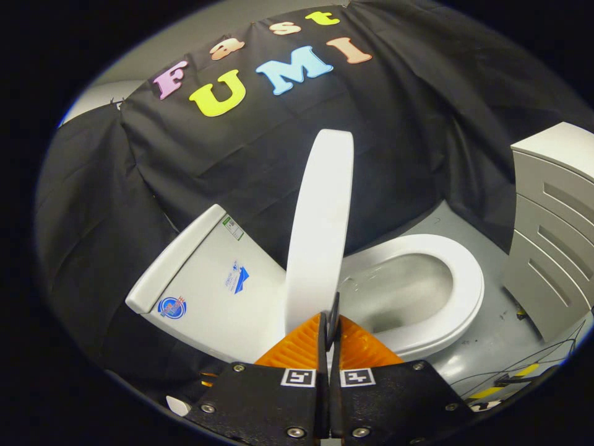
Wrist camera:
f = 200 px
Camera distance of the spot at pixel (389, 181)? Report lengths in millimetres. about 993 mm
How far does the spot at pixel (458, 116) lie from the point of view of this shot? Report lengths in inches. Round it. about 23 in
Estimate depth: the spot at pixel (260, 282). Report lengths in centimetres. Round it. about 47 cm
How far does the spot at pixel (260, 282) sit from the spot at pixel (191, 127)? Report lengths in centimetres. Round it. about 103 cm
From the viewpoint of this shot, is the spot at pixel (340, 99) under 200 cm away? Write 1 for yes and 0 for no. 1
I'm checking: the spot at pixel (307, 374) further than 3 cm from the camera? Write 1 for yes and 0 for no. 1
